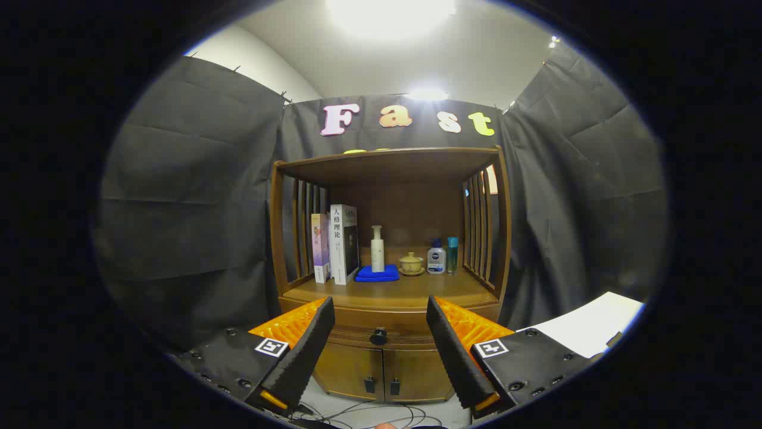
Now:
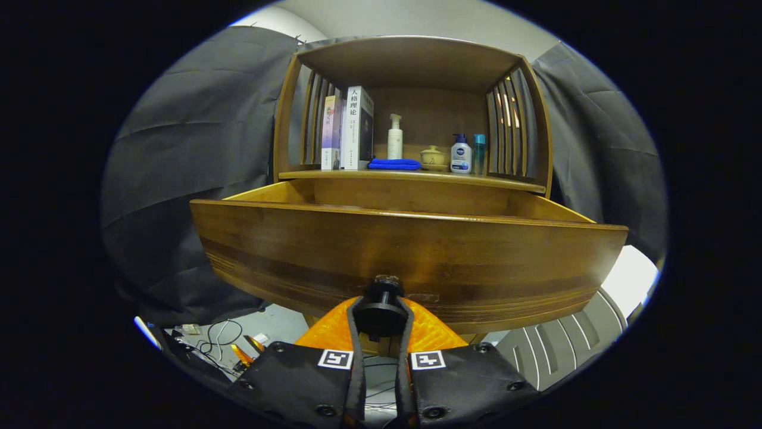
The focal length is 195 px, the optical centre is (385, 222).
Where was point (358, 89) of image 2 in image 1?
[339, 208]
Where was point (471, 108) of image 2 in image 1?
[447, 202]
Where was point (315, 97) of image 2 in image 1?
[301, 206]
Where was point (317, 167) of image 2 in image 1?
[311, 277]
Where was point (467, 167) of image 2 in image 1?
[441, 268]
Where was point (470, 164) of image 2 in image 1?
[444, 266]
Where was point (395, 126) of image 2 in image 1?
[377, 236]
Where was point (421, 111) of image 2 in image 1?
[401, 209]
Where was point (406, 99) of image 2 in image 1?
[386, 197]
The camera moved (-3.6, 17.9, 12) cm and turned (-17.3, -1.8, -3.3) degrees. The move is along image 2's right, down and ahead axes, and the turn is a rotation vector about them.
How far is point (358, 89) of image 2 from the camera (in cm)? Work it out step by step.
Same point in image 1: (339, 208)
Lens distortion: too large to triangulate
Estimated depth ≈ 38.7 cm
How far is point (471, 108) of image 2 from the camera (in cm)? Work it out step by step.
Same point in image 1: (447, 202)
Lens distortion: too large to triangulate
Estimated depth ≈ 52.7 cm
